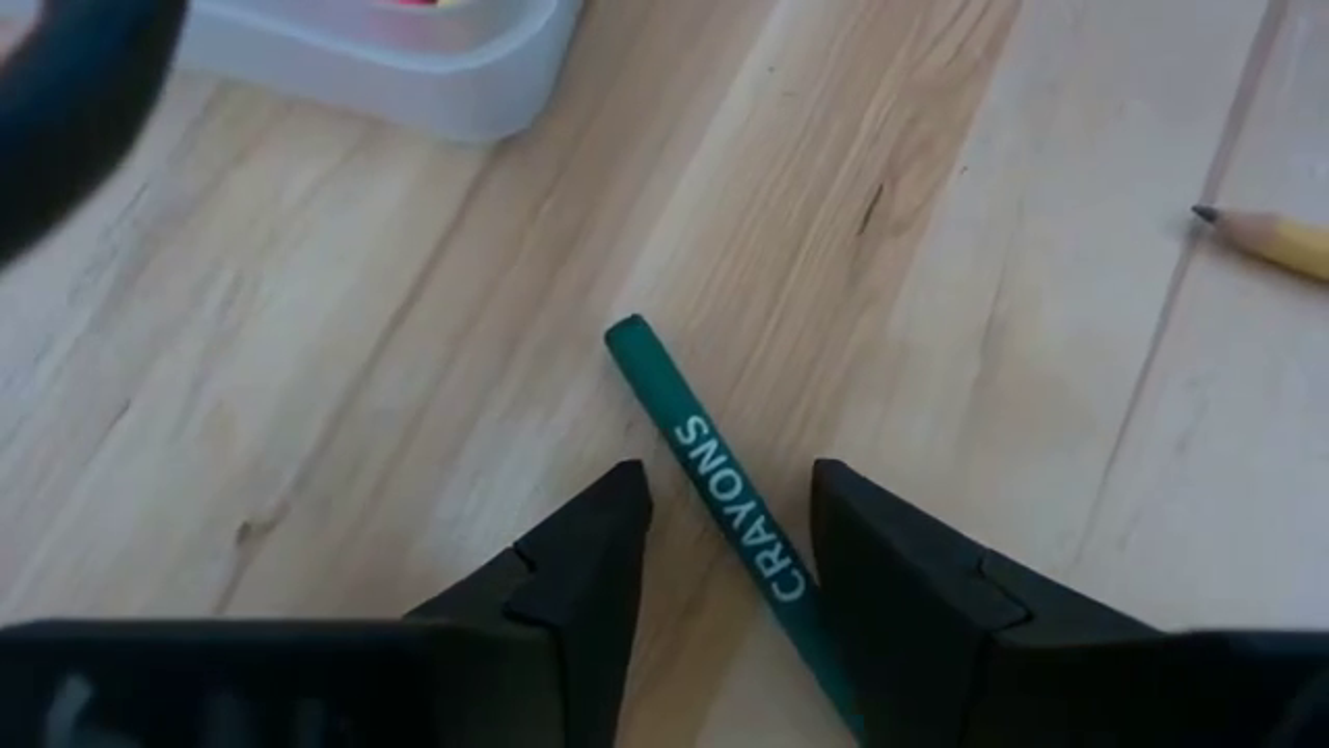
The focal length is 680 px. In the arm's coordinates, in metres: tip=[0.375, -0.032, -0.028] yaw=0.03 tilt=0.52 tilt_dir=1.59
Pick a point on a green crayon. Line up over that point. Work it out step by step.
Green crayon: pixel (686, 424)
Going straight down, the gripper lands at: (731, 498)
Gap right in the image ≈ -0.008 m
Gap up in the image ≈ 0.009 m
Image right, in the arm's axes = (cos(yaw), sin(yaw)) = (cos(0.03), sin(0.03)) = (1.000, 0.030)
Image up, in the arm's axes = (-sin(yaw), cos(yaw)) = (-0.030, 1.000)
Move = gap right × image right + gap up × image up = -0.008 × (1.000, 0.030) + 0.009 × (-0.030, 1.000) = (-0.008, 0.009) m
Target = tip + move = (0.375, -0.032) + (-0.008, 0.009) = (0.367, -0.023) m
Length of the move = √((-0.008)² + 0.009²) = 0.012 m
Lined up before moving (within 0.02 m)? 0.012 < 0.02, so yes
